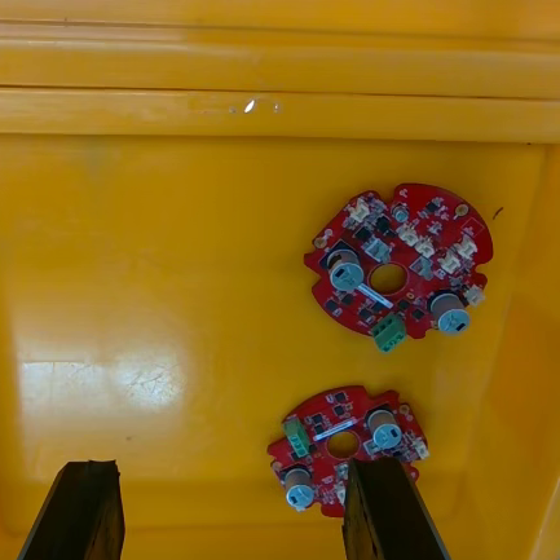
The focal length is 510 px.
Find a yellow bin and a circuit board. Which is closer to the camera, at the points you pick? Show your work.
Yellow bin: at (145, 109), depth ≈ 17.1 cm
Circuit board: at (313, 427), depth ≈ 30.1 cm
Comparison: 17.1 < 30.1
Closer to the camera: yellow bin
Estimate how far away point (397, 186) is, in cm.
24.4
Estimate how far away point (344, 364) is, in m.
0.29
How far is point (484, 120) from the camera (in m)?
0.18
